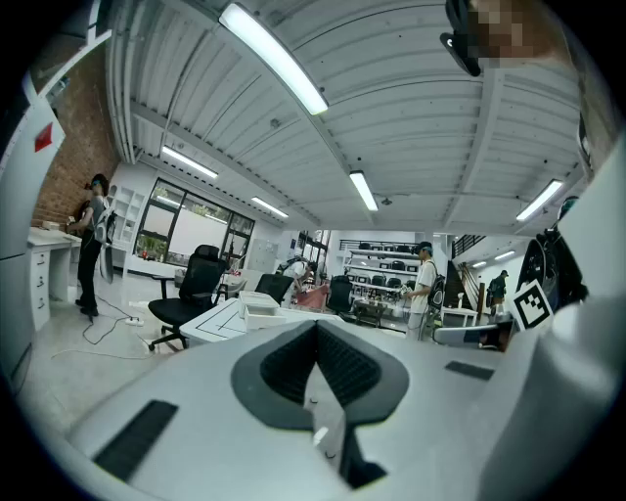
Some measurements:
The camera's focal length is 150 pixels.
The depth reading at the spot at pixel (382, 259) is 3.6 m.
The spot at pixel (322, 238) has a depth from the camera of 5.0 m.
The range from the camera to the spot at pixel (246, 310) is 0.6 m.
